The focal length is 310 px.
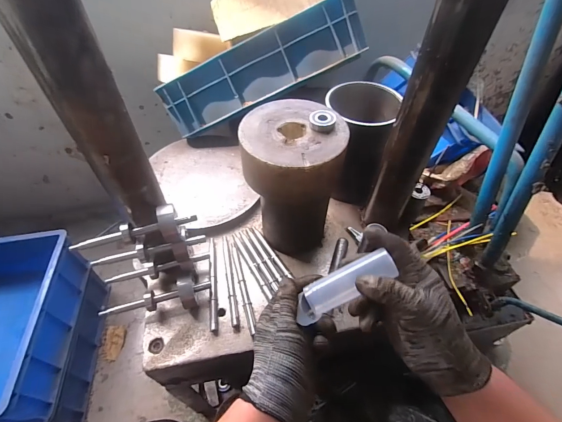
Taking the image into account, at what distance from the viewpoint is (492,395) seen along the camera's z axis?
30.3cm

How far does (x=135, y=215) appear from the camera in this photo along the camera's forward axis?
0.423 m

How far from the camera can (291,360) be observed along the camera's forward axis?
1.023 ft

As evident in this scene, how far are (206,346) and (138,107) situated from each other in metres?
0.762

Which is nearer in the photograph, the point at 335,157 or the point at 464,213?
the point at 335,157

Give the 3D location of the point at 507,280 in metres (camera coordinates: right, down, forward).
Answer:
(0.446, 0.137, 0.628)

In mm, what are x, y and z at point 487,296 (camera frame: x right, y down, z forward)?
(395, 164, 608)

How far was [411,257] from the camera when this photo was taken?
333 mm

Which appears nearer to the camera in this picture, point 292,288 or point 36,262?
point 292,288

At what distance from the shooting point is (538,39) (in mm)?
414

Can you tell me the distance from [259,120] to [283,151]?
73 millimetres

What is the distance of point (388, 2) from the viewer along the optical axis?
81.9 cm

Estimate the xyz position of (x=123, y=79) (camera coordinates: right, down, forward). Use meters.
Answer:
(-0.433, -0.359, 0.840)

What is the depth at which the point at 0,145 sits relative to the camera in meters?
0.933

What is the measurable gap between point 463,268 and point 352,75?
62.1cm

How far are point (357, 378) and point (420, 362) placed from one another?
54.5 centimetres

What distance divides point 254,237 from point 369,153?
271mm

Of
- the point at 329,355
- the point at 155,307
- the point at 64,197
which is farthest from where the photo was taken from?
the point at 64,197

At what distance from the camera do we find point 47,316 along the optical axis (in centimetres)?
66.5

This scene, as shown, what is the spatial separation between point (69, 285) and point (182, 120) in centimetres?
49.2

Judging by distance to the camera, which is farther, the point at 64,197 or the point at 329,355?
the point at 64,197

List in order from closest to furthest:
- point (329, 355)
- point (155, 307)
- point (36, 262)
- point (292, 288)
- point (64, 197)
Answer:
point (292, 288), point (155, 307), point (329, 355), point (36, 262), point (64, 197)

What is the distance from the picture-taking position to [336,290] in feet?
1.212
